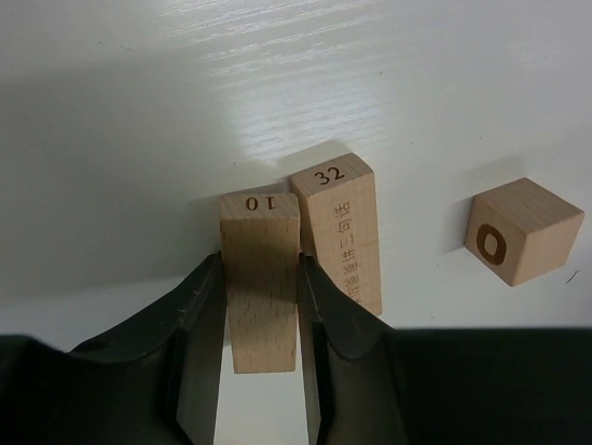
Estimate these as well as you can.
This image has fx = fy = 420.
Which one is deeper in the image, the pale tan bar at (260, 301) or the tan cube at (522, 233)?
The tan cube
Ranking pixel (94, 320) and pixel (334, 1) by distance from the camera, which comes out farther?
Pixel (94, 320)
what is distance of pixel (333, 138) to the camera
Around 139 mm
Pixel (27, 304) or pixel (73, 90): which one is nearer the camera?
Pixel (73, 90)
